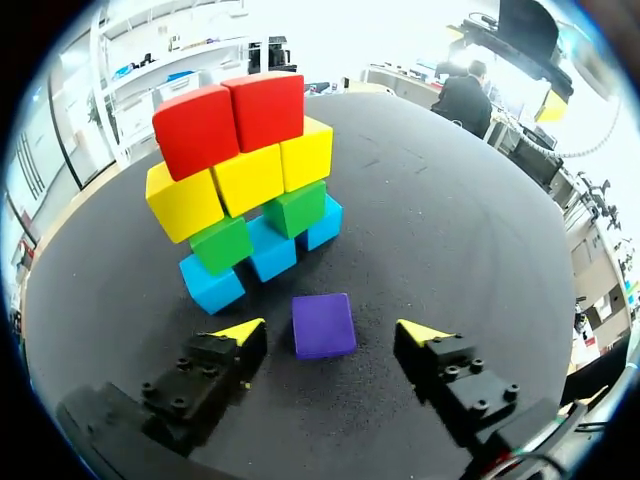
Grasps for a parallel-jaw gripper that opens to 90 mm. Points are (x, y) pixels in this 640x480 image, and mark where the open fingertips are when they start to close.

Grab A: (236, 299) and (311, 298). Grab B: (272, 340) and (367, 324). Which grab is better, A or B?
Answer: B

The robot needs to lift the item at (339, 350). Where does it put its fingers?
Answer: [[277, 335], [364, 328]]

